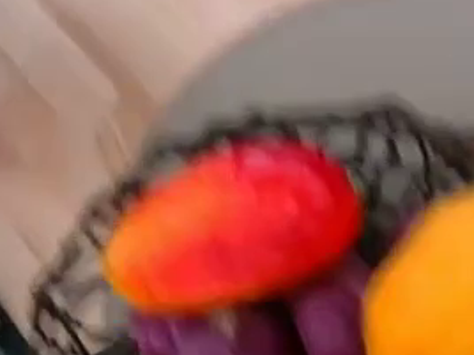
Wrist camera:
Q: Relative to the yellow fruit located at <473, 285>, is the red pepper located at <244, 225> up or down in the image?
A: up
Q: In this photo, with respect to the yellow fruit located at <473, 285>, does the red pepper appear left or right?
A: left
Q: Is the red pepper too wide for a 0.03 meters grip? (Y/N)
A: Y
